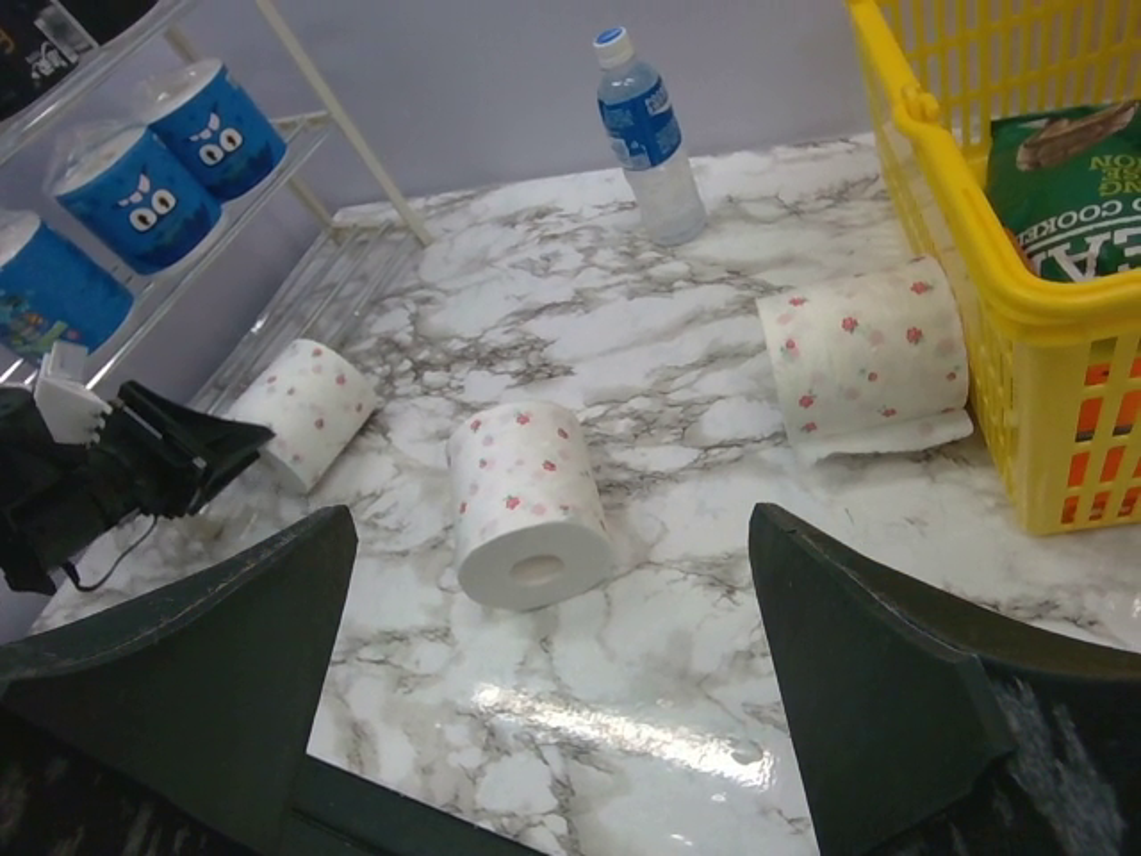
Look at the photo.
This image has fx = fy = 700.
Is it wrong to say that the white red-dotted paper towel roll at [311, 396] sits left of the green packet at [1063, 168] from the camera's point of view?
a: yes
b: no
b: no
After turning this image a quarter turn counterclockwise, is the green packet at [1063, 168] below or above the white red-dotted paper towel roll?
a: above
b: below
a: above
